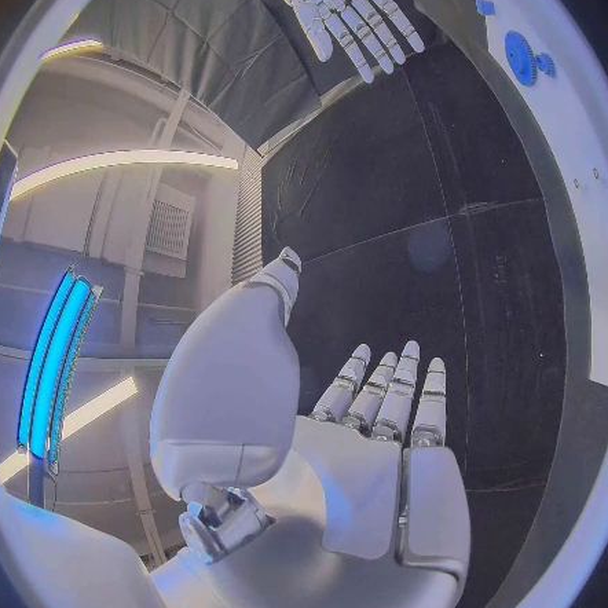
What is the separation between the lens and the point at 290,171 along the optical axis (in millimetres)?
1064

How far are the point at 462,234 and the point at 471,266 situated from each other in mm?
86

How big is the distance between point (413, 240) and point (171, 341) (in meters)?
1.865

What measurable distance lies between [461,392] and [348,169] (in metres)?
0.843

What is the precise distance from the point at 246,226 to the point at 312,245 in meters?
0.765

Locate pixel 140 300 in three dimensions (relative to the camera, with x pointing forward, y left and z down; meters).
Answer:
(1.251, 1.395, -0.037)

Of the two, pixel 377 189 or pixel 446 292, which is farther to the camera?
pixel 377 189

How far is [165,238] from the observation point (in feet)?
4.872

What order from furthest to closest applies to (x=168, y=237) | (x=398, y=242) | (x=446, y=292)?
1. (x=168, y=237)
2. (x=398, y=242)
3. (x=446, y=292)

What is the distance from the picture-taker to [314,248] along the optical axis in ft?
3.001

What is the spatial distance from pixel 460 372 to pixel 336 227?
674 millimetres

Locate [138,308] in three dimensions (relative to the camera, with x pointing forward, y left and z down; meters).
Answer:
(1.232, 1.413, 0.019)

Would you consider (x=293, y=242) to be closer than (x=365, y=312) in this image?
No

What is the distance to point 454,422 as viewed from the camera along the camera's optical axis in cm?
41.8

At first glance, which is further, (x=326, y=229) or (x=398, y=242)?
(x=326, y=229)

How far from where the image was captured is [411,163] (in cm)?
57.6

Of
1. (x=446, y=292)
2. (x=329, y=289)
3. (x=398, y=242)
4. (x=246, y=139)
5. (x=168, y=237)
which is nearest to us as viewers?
(x=446, y=292)

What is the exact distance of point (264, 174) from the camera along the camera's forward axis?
1.274 meters

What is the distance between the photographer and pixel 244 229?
57.70 inches

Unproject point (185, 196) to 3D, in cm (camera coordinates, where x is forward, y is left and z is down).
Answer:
(160.7, 122.9, -90.8)

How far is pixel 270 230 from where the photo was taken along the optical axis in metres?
1.188

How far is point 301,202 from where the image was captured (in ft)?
3.238

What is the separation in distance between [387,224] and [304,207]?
480 mm
